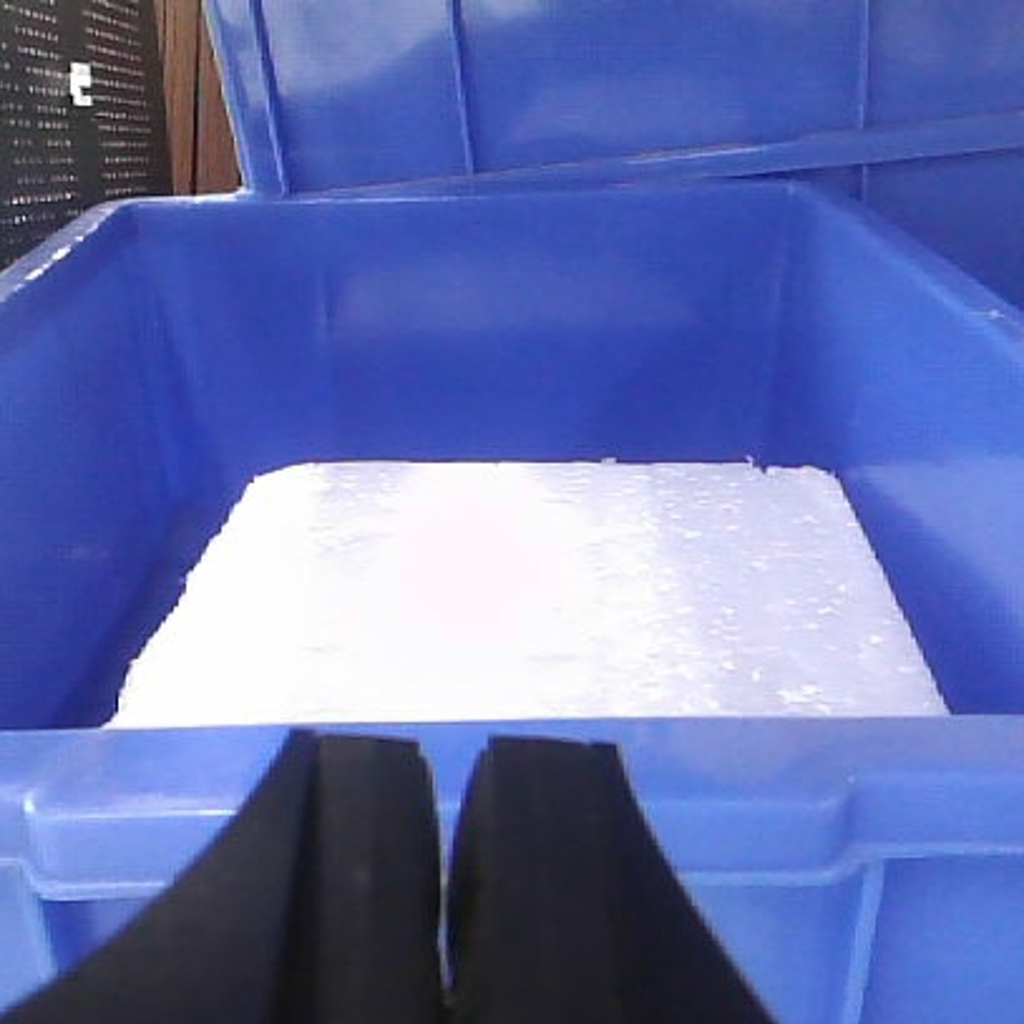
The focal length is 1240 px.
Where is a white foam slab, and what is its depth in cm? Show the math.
Pixel: (532, 592)
Endpoints: (182, 596), (889, 584)
Apparent size = √((889 − 182)² + (596 − 584)²) = 707 px
Real size ≈ 23.8 cm
Distance = focal length × real size ÷ apparent size = 1240 × 23.8 ÷ 707 = 41.7 cm
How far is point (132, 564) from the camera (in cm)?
56.6
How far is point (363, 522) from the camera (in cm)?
48.2
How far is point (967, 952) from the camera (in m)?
0.20
